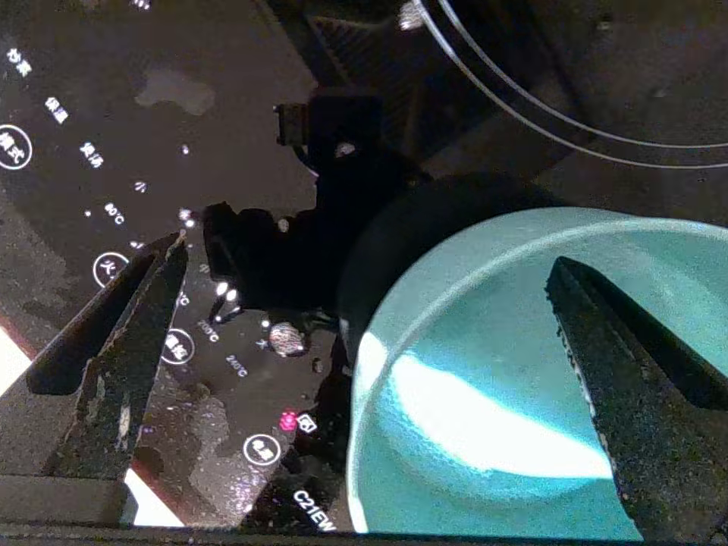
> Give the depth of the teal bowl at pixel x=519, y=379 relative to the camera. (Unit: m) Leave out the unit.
0.161
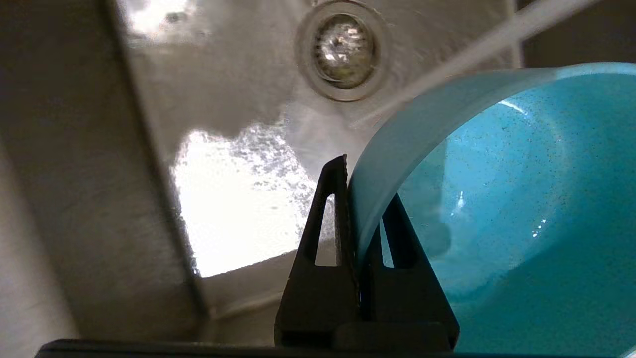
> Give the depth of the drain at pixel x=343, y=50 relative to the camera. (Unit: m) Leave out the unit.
0.383
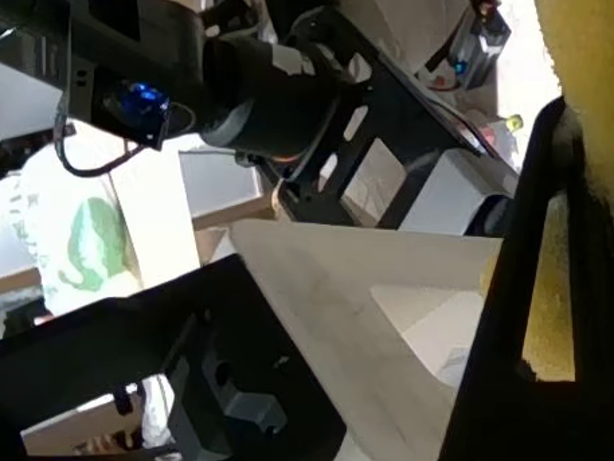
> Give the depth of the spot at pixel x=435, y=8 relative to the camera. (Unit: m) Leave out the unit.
1.785
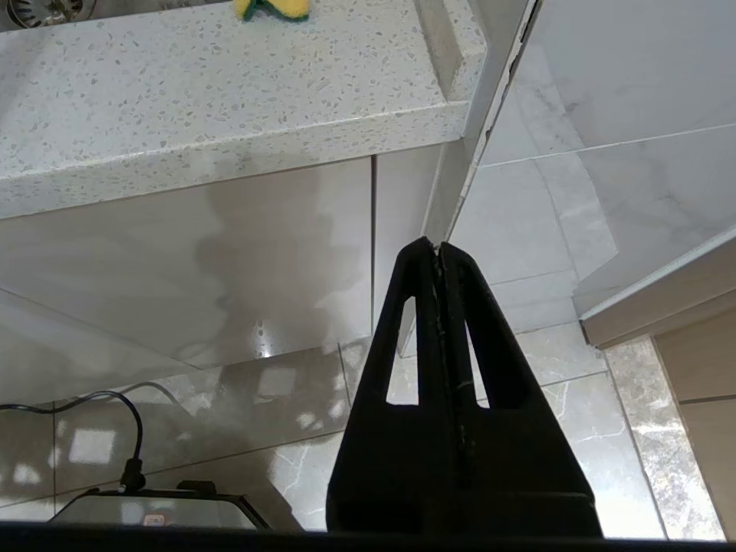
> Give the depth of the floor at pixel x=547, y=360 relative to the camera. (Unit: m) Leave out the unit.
1.093
